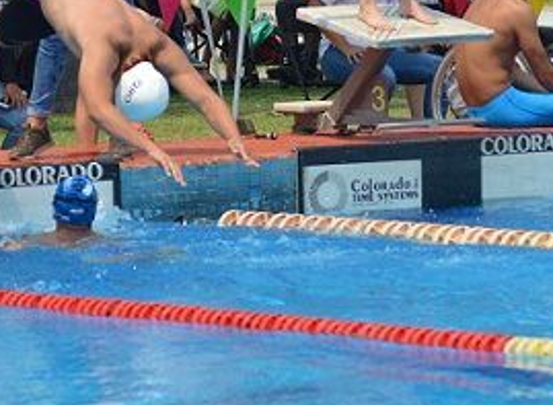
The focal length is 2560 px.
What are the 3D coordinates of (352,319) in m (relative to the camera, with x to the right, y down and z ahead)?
(0.27, 0.42, 9.15)

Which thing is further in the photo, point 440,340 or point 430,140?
point 430,140

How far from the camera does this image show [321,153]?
1245cm

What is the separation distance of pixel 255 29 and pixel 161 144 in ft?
24.9

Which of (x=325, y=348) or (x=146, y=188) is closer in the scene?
(x=325, y=348)

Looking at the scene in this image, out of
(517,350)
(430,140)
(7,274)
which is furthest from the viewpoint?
(430,140)

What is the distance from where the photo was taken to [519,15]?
42.5 ft

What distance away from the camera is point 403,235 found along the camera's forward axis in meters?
11.4

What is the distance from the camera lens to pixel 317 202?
1243 cm

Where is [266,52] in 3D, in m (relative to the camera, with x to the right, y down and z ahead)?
(-0.08, -1.24, 21.07)

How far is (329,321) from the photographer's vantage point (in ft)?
29.3

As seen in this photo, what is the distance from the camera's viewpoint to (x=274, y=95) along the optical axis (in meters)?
18.9

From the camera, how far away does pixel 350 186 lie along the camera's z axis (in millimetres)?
12556

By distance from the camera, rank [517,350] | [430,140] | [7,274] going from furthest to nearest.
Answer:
[430,140] > [7,274] > [517,350]

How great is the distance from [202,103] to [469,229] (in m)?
1.30

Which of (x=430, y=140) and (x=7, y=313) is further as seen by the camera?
(x=430, y=140)

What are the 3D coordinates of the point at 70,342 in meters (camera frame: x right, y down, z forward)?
(-0.71, 0.48, 8.83)

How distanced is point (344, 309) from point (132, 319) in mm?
779

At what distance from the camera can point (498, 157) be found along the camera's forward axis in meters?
12.9

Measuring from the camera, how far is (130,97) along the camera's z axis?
11024mm

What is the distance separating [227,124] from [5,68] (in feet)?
15.7

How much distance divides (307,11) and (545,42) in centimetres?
372

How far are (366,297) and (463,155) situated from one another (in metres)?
3.25
